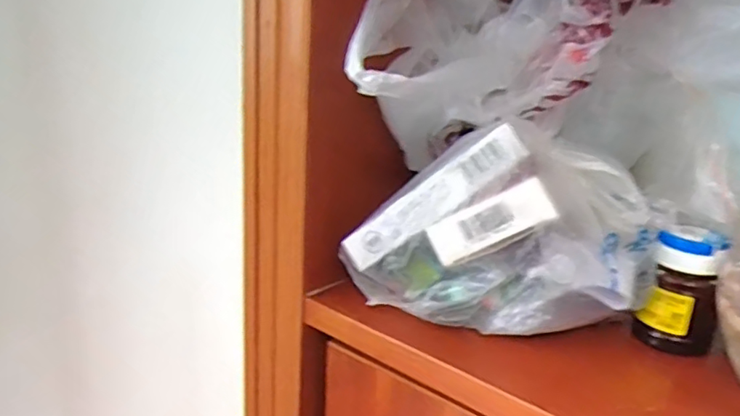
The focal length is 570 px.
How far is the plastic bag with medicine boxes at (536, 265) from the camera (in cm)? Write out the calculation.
Endpoints: (342, 241), (654, 239)
Actual size ≈ 19.4 cm
Size in pixels = √((654 − 342)² + (241 − 239)²) = 312 px
Depth = focal length × actual size / size in pixels = 570 × 19.4 / 312 = 35.4 cm
